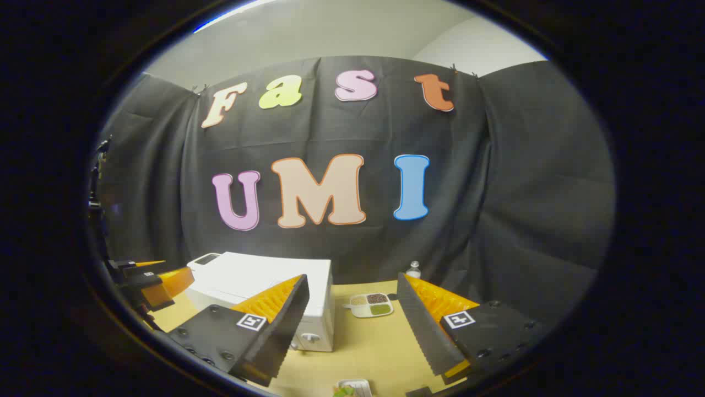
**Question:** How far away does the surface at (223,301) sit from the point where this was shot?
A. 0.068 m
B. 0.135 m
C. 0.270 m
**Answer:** C.

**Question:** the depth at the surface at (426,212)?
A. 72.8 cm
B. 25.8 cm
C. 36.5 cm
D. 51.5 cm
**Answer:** A.

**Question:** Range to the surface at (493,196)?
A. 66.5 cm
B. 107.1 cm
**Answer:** A.

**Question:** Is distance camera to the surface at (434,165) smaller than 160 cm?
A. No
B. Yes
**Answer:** B.

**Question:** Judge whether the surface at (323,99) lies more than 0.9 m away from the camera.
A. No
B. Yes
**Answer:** A.

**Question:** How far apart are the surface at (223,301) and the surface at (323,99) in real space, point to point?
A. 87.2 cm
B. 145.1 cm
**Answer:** A.

